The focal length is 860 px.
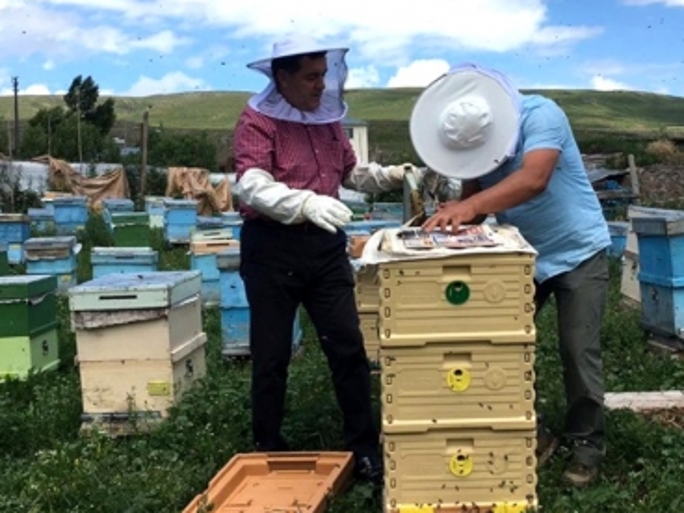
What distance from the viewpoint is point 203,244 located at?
873 cm

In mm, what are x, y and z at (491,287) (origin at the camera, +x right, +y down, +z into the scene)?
(528, 108, 3003)

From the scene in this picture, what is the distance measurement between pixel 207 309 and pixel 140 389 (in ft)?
12.7

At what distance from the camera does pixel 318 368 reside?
5.40 metres

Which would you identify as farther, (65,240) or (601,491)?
(65,240)

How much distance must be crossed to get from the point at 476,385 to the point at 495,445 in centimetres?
23

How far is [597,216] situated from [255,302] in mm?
1565

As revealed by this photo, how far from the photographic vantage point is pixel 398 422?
311 centimetres

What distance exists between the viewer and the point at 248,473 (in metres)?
3.92

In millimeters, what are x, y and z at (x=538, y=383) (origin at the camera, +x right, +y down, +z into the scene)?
(1145, 742, 4978)

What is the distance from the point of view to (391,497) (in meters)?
3.14

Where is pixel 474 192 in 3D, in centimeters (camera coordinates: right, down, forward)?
(60, -29, 382)

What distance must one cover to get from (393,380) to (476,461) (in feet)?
1.39

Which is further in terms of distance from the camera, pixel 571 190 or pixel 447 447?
pixel 571 190

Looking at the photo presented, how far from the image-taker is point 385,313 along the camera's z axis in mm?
3040

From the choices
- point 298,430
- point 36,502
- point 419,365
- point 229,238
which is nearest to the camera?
point 419,365

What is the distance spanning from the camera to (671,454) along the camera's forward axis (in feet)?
12.5

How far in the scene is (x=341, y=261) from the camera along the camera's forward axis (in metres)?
3.91

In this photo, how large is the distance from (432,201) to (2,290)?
9.44 feet

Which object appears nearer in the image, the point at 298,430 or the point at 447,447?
the point at 447,447

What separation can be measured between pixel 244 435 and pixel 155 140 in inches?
1088

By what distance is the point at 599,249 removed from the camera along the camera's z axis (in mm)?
3667

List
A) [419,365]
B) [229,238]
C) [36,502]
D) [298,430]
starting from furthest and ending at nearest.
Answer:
[229,238]
[298,430]
[36,502]
[419,365]
